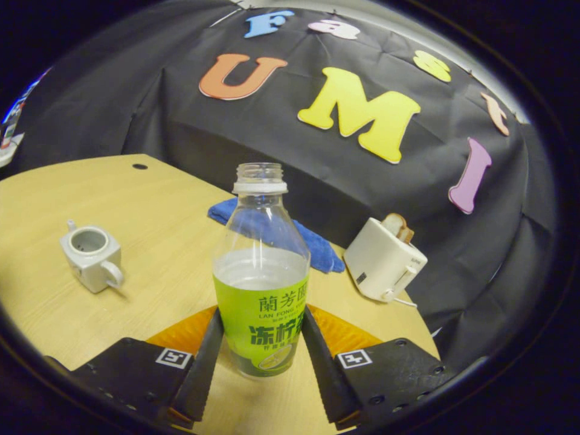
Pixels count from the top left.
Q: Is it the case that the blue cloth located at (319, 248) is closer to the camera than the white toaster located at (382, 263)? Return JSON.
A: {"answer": false}
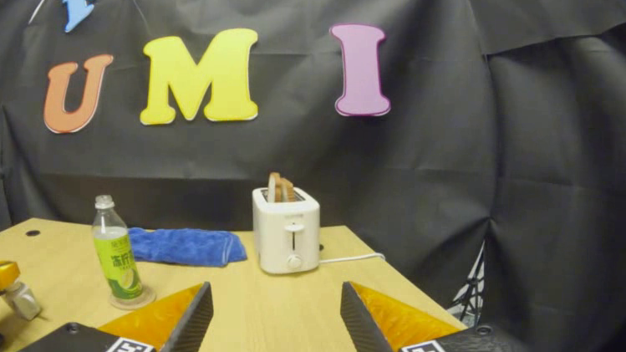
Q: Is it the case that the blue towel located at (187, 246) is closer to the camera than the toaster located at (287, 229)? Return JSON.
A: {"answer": false}
